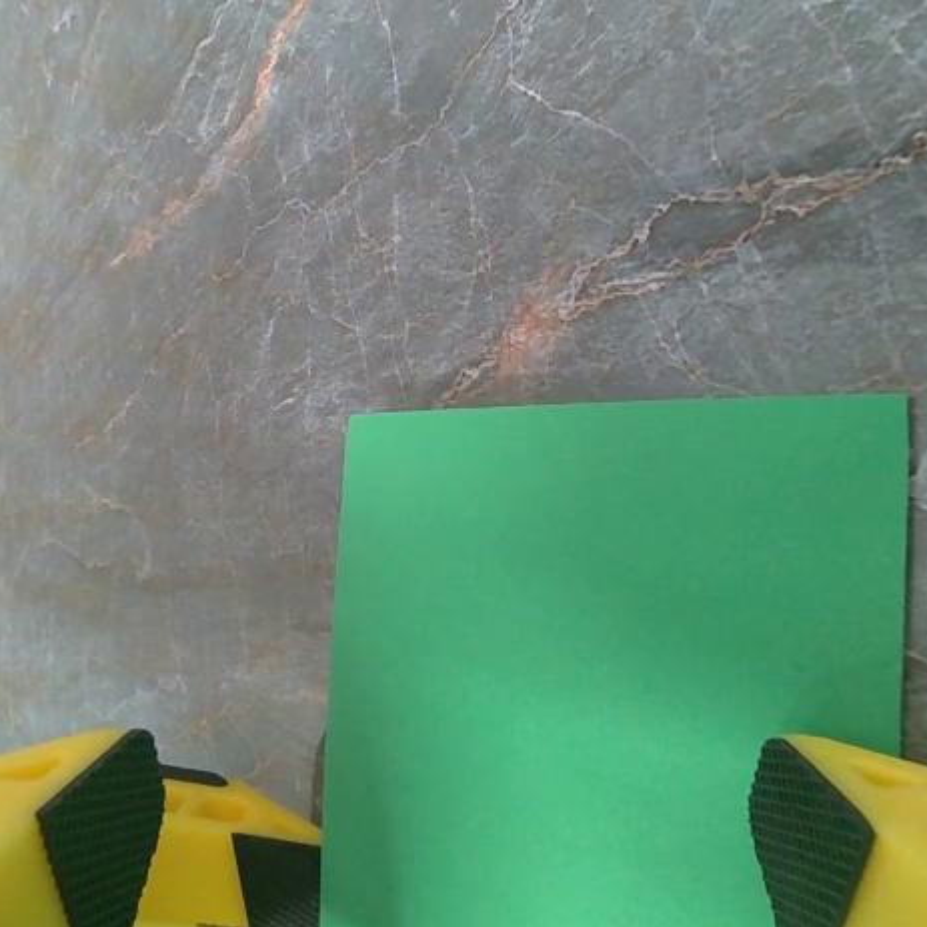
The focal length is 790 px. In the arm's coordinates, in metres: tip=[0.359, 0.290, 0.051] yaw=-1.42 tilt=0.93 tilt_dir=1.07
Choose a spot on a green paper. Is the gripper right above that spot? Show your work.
Green paper: at (627, 641)
Going straight down, the gripper lands at: (599, 725)
Offset right in the picture ≈ 0.004 m
Offset up in the picture ≈ 0.013 m
Picture right, in the arm's axes = (cos(yaw), sin(yaw)) = (cos(-1.42), sin(-1.42)) = (0.150, -0.989)
Picture up, in the arm's axes = (-sin(yaw), cos(yaw)) = (0.989, 0.150)
Move = offset right · picture right + offset up · picture up = 0.004 · (0.150, -0.989) + 0.013 · (0.989, 0.150) = (0.013, -0.002) m
New position = tip + move = (0.359, 0.290) + (0.013, -0.002) = (0.372, 0.288) m
Distance to move = √(0.013² + (-0.002)²) = 0.013 m
Lined up (within 0.02 m)? 0.013 < 0.02, so yes
